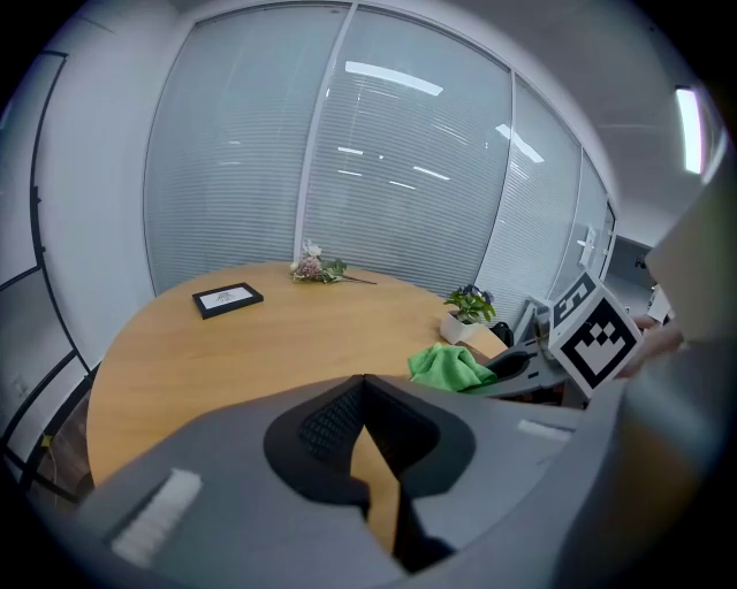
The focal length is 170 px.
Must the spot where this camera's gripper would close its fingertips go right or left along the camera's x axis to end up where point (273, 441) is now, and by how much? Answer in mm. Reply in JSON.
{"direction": "left", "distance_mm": 39}

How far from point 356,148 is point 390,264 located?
1.959 ft

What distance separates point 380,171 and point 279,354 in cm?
85.1

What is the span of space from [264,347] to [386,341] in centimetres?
23.9

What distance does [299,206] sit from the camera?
720mm

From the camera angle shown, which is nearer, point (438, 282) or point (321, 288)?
point (321, 288)

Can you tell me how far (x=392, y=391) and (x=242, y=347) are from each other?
28.8 cm

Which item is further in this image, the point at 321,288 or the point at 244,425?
the point at 321,288

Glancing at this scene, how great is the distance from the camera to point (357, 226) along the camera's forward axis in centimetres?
81.5

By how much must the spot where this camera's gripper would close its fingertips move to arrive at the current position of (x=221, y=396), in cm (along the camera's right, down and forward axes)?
(-20.0, 8.4, 5.7)

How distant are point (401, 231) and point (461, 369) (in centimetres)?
79.6

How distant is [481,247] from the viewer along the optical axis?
969 mm

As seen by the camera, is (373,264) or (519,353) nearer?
(519,353)

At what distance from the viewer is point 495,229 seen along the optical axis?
92.8cm

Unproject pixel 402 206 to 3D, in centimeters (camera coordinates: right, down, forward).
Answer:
(17.3, -43.1, 81.2)

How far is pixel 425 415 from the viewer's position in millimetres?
57

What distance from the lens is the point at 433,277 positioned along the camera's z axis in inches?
39.10

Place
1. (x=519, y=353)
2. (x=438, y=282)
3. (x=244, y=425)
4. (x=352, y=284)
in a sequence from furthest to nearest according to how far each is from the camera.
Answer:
(x=438, y=282) → (x=352, y=284) → (x=519, y=353) → (x=244, y=425)

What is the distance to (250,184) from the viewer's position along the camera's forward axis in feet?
2.10

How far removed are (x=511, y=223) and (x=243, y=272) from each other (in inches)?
59.43

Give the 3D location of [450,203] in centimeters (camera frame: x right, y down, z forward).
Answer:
(45.2, -48.8, 83.6)

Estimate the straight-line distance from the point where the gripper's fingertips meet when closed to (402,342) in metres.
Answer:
0.28

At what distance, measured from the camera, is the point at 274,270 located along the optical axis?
0.60 meters

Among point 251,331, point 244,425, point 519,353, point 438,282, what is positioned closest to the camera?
point 244,425

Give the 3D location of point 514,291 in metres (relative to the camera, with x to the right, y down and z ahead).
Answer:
(1.184, -0.004, 1.165)

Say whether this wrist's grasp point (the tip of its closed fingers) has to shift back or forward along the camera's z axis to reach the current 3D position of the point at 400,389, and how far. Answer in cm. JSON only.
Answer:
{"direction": "back", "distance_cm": 2.9}

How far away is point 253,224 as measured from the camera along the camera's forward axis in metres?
0.71
